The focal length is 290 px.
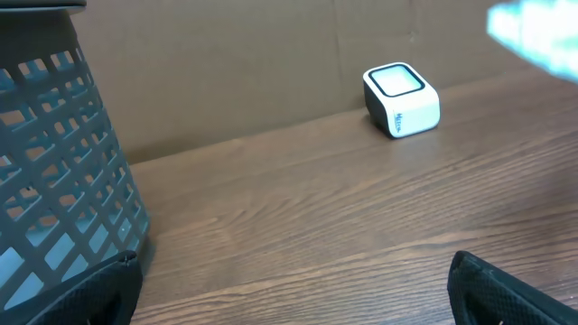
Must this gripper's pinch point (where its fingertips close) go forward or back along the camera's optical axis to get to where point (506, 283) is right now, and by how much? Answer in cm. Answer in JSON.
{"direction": "back", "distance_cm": 2.6}

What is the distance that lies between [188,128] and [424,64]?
1.666 feet

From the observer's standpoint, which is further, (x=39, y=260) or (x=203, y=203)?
(x=203, y=203)

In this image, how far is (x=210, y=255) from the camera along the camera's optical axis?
0.34 metres

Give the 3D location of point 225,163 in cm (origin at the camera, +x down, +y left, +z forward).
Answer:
(0.1, 11.9, 53.5)

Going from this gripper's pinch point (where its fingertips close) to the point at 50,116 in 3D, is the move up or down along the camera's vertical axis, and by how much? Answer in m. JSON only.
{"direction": "up", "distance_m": 0.070}

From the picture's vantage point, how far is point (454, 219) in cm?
30.9

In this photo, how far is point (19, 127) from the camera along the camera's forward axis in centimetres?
19.3

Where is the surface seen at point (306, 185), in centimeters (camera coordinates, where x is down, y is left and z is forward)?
(3.2, -2.3, 42.3)

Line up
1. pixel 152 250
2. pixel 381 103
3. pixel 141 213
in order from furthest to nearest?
pixel 381 103 > pixel 152 250 > pixel 141 213

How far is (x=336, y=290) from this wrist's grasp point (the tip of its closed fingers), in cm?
19.7

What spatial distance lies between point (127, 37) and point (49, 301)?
0.59m

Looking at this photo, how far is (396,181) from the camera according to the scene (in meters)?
0.39

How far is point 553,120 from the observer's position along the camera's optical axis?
429mm

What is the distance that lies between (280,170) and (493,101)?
401mm

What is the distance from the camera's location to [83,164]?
0.25 m

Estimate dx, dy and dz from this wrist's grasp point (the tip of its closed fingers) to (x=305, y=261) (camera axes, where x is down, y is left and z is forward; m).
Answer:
(0.068, -0.017, 0.210)

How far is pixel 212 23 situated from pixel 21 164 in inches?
16.80

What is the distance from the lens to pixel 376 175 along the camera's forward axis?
0.41 metres

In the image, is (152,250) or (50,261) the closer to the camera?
(50,261)

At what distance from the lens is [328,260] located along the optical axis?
0.985ft

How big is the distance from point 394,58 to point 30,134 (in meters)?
0.58

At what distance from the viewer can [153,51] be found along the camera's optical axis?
54.5cm

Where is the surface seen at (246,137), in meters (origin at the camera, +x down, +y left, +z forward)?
(-0.054, 0.093, 0.617)

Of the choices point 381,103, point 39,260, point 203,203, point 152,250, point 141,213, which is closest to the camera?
point 39,260

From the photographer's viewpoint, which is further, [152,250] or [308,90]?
[308,90]

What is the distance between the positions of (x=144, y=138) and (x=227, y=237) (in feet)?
1.26
